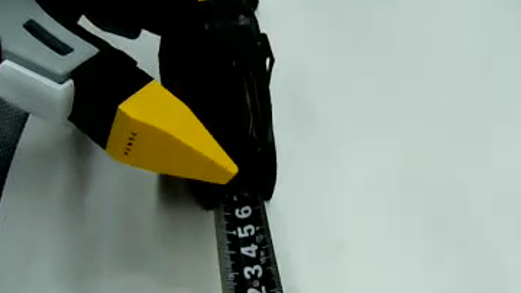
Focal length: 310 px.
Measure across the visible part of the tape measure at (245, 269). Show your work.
Actual size: about 2.4 cm
Edges: (221, 275), (275, 263)
Size in pixels = sqrt((275 - 221)^2 + (275 - 263)^2) = 55 px
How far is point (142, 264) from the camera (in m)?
0.142
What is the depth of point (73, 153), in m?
0.189
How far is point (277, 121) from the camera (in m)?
0.182
